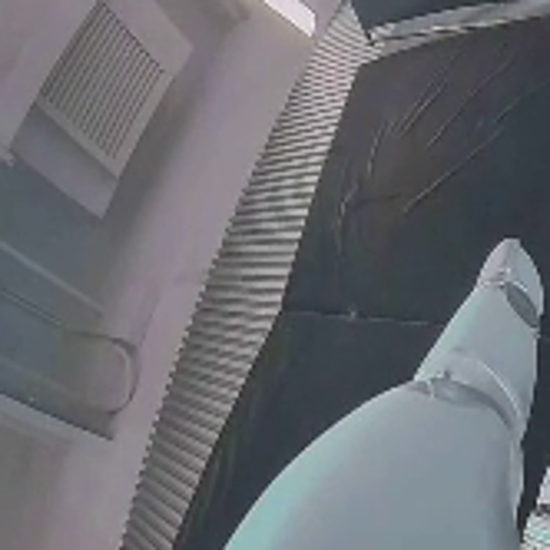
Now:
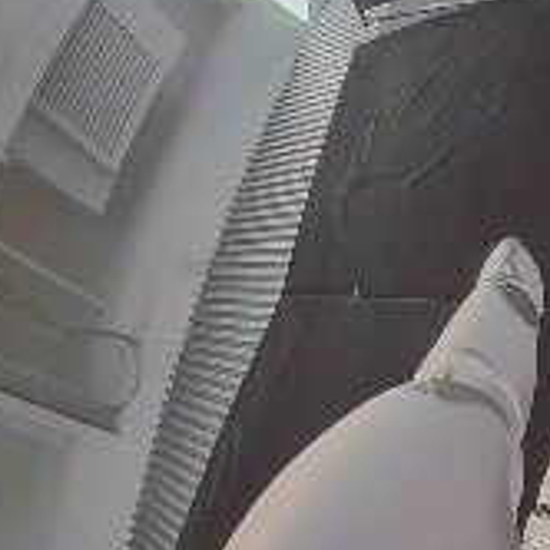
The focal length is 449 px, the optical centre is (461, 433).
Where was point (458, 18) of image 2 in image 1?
[463, 41]
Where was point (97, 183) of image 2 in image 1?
[99, 187]
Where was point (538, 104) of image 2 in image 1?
[539, 131]
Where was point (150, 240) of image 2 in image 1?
[150, 246]
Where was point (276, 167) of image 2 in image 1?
[278, 181]
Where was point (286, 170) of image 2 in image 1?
[287, 185]
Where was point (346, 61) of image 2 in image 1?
[350, 78]
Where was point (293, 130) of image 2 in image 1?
[295, 145]
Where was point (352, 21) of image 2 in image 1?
[357, 39]
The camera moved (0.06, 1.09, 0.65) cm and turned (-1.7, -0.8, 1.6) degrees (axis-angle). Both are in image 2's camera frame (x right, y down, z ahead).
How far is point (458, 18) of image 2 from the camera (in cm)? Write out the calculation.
Match in image 1: (463, 41)
Lens distortion: too large to triangulate
Estimated depth ~ 105.7 cm
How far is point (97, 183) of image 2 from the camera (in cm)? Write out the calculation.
Match in image 1: (99, 187)
Lens distortion: too large to triangulate
Estimated depth ~ 144.7 cm
